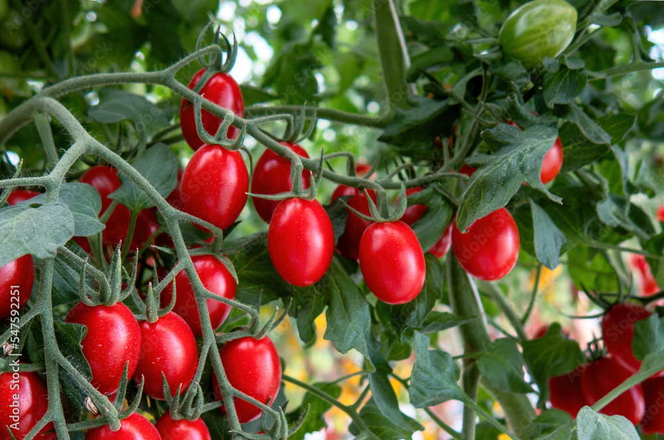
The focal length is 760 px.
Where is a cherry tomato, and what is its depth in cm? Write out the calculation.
Location: (108, 342)
Edges: (100, 306), (117, 390)
Span in the image = √((117 - 100)² + (390 - 306)²) = 86 px
Physical span ≈ 3.5 cm
Distance from the camera = focal length × physical span / span in the image = 760 × 3.5 / 86 = 30.9 cm
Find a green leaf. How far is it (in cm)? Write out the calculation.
Location: (505, 170)
Edges: (457, 224), (546, 125)
Span in the image = √((546 - 457)² + (224 - 125)²) = 133 px
Physical span ≈ 6.4 cm
Distance from the camera = focal length × physical span / span in the image = 760 × 6.4 / 133 = 36.6 cm
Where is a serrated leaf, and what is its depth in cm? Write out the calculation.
Location: (433, 375)
Edges: (422, 333), (440, 403)
Span in the image = √((440 - 422)² + (403 - 333)²) = 72 px
Physical span ≈ 3.8 cm
Distance from the camera = focal length × physical span / span in the image = 760 × 3.8 / 72 = 40.1 cm
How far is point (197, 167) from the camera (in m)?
0.355
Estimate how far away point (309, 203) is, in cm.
36.1
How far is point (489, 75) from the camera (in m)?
0.435
